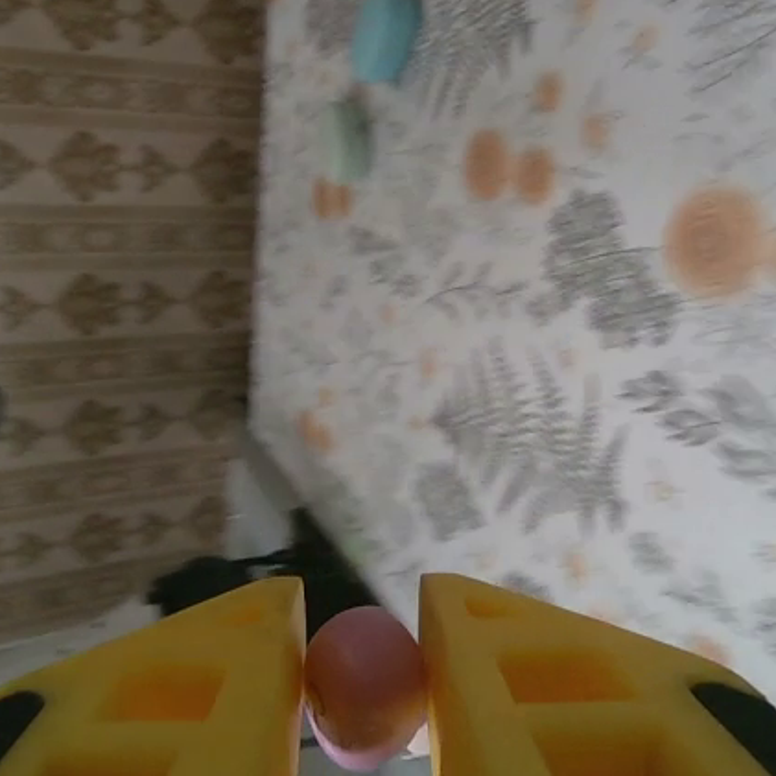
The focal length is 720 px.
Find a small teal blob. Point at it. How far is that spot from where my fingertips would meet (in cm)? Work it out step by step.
Where the fingertips would meet: pixel (362, 607), depth ≈ 9.3 cm
Small teal blob: pixel (388, 21), depth ≈ 42.5 cm
Ahead = object depth − fingertip depth = 42.5 − 9.3 = 33.2 cm
Right of the fingertips ≈ 1.9 cm
Down from the fingertips ≈ -22.0 cm
Total distance = √(ahead² + right² + down²) = √(33.2² + 1.9² + (-22.0)²) = 39.9 cm
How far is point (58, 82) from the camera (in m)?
0.669
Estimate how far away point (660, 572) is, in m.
0.300
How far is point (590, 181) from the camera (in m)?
0.321
